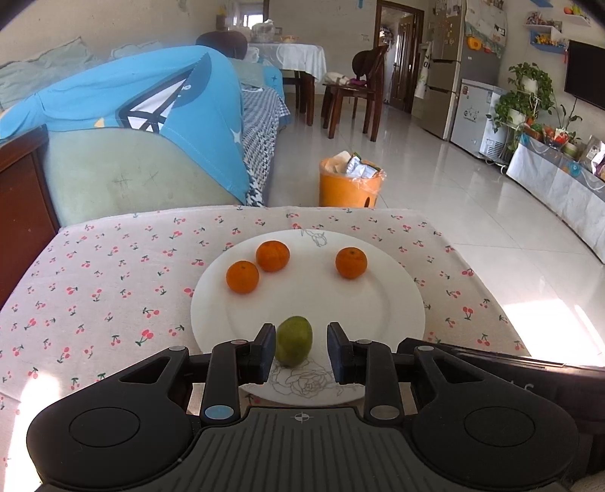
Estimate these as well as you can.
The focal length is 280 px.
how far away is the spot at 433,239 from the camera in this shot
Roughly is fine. ~36 cm
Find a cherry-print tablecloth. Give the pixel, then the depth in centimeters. 113,287, 25 cm
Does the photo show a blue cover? yes
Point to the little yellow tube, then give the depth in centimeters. no little yellow tube visible
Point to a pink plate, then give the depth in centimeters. pink plate not found
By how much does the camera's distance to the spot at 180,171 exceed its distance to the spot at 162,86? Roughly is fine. ~7 cm
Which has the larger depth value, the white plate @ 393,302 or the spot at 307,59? the spot at 307,59
